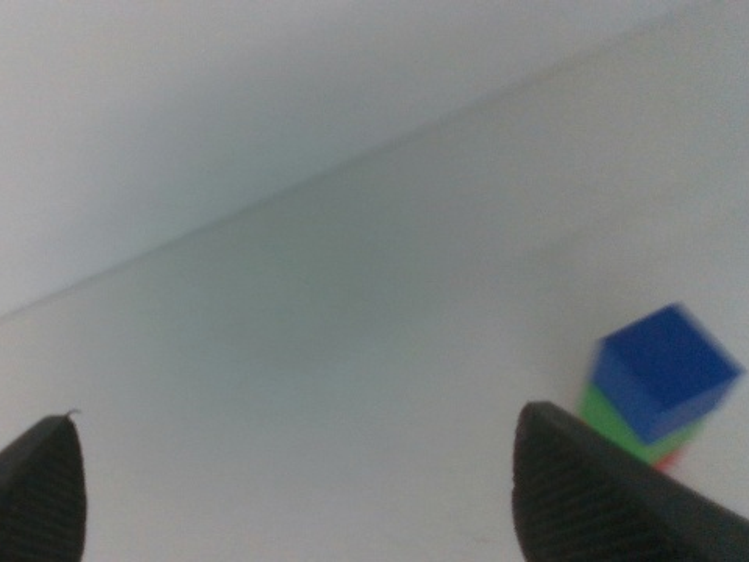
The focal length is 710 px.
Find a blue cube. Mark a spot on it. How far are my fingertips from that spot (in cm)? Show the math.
Where the fingertips would meet: pixel (297, 465), depth ≈ 11.9 cm
Blue cube: pixel (663, 372), depth ≈ 36.4 cm
Ahead = object depth − fingertip depth = 36.4 − 11.9 = 24.5 cm
Right of the fingertips ≈ 19.6 cm
Down from the fingertips ≈ 1.5 cm
Straight-line distance = √(ahead² + right² + down²) = √(24.5² + 19.6² + 1.5²) = 31.4 cm
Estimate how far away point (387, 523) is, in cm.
50.4
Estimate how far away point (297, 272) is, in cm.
63.0
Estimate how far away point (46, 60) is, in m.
0.484
